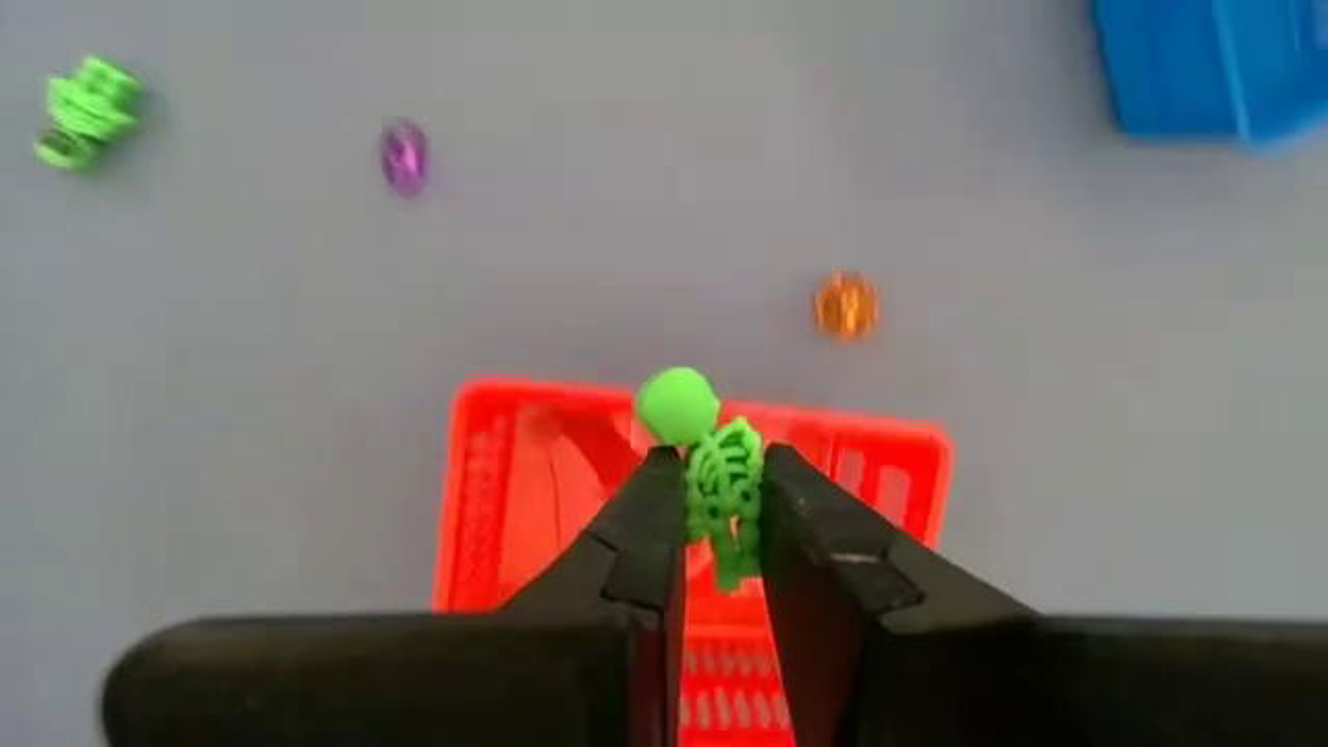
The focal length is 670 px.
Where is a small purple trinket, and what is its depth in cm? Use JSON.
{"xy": [403, 146], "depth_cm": 22.5}
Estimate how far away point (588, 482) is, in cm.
24.9
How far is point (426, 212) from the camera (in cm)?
23.4
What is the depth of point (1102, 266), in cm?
28.1
